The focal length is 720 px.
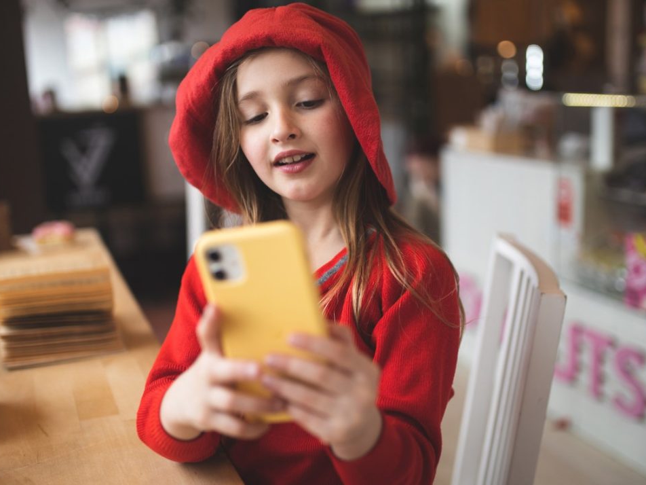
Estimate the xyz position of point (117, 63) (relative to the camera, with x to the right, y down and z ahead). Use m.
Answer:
(-1.92, -1.67, 6.70)

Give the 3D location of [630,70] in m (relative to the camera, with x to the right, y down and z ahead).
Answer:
(1.96, -1.10, 4.60)

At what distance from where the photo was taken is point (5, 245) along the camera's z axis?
6.64 feet

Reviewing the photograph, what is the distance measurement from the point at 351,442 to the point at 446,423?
2142 mm

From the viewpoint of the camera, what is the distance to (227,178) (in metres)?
1.14

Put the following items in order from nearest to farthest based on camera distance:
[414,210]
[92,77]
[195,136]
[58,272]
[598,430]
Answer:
[195,136] < [58,272] < [598,430] < [414,210] < [92,77]

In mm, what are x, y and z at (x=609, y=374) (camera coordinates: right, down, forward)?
(953, 440, 2403)

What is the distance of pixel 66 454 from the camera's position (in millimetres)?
950

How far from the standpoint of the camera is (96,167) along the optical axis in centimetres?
530

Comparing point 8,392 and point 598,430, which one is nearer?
point 8,392

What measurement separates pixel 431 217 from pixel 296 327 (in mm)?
3271

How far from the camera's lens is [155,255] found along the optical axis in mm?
5535

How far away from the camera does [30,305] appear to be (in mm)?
1267

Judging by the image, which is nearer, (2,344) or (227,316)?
(227,316)

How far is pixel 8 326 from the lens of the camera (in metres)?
1.29

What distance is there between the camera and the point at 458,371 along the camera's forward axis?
10.7 ft

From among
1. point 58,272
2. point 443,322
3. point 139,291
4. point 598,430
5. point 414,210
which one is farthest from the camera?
point 139,291

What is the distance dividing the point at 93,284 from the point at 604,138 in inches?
76.6

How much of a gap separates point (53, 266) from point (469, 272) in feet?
7.36

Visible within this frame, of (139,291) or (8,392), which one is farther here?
(139,291)

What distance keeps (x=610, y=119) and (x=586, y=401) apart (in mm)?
986

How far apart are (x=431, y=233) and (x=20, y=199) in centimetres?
206

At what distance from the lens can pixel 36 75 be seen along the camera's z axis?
6.50 meters
